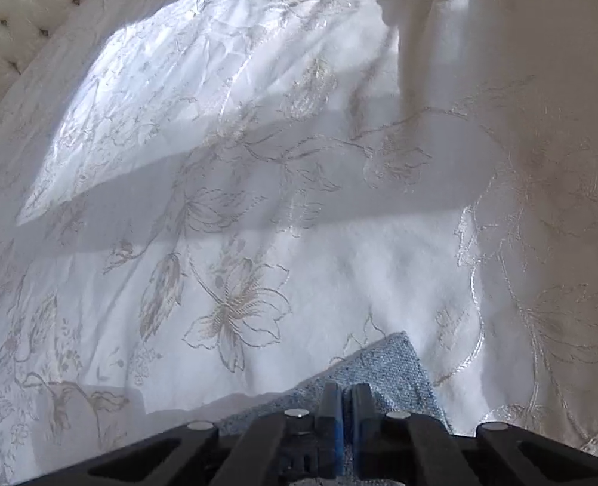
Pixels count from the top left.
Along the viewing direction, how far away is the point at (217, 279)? About 28.6 cm
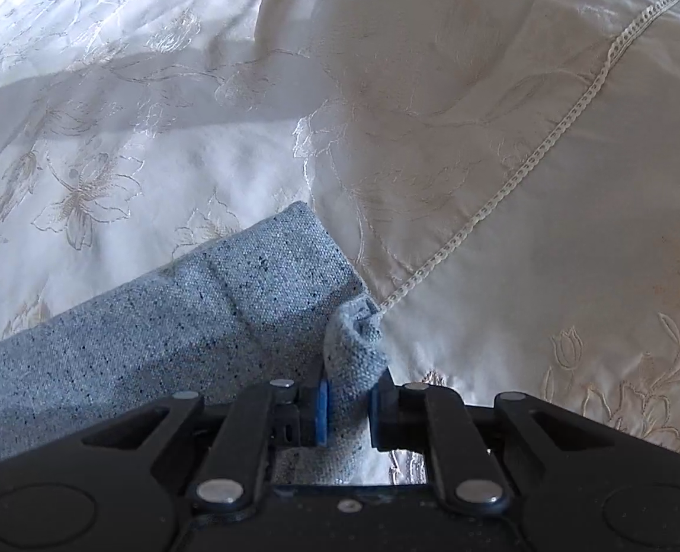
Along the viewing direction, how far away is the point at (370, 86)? About 26.7 cm
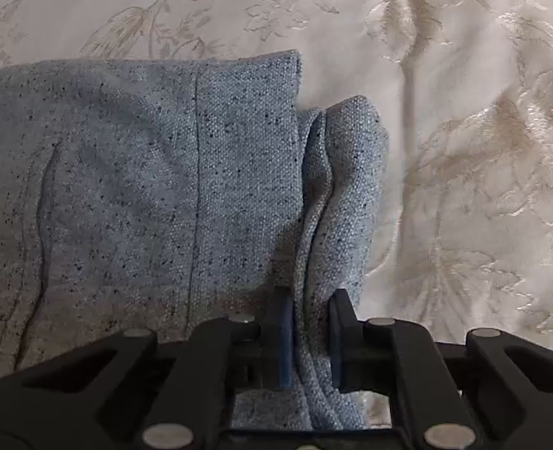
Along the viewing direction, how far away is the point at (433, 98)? About 19.4 cm
